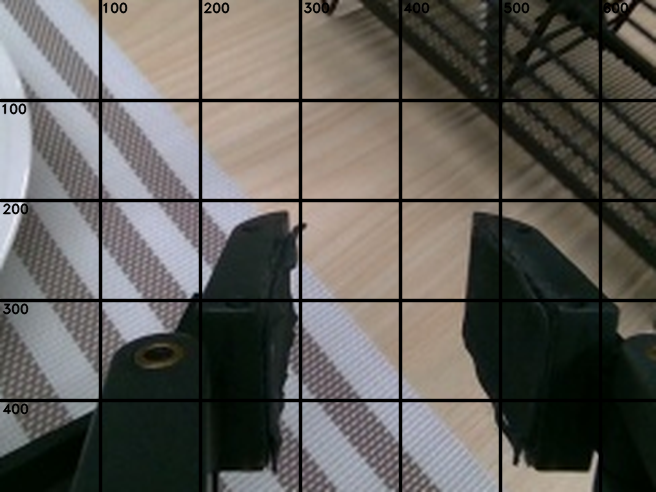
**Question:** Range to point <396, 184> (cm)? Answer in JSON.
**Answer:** {"value_cm": 22.0}

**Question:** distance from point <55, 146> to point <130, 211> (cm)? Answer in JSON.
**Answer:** {"value_cm": 3.8}

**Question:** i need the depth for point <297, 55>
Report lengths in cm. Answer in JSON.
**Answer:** {"value_cm": 24.5}

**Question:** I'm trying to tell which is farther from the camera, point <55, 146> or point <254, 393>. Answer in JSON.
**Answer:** {"value": "point <55, 146>"}

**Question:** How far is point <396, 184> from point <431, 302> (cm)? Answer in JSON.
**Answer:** {"value_cm": 4.9}

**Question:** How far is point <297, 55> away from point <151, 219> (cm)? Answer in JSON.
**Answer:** {"value_cm": 9.9}

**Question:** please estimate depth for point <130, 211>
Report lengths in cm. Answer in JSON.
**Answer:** {"value_cm": 19.4}

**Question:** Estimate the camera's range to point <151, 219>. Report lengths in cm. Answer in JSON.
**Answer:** {"value_cm": 19.4}

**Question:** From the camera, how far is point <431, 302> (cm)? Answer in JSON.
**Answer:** {"value_cm": 19.7}

